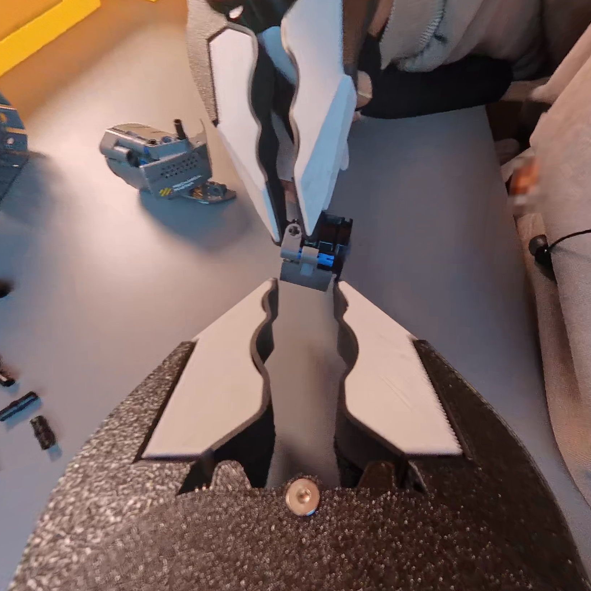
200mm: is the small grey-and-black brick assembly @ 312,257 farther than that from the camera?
no
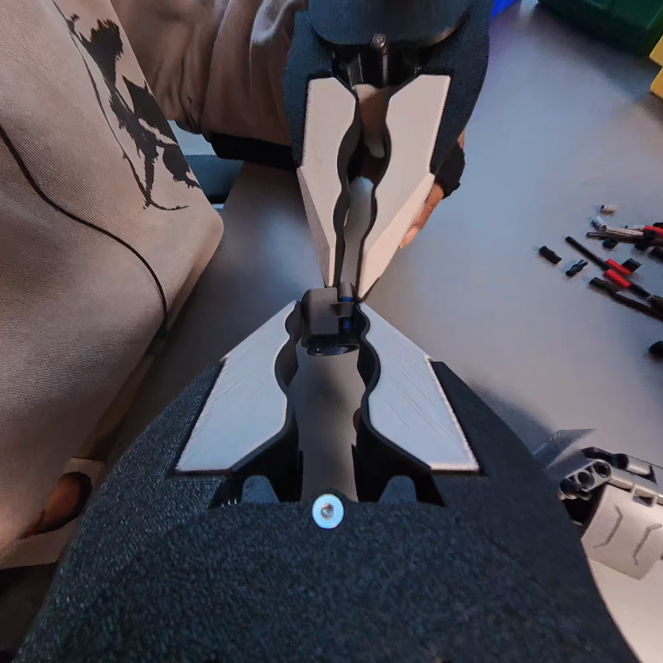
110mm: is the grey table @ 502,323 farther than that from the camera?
yes
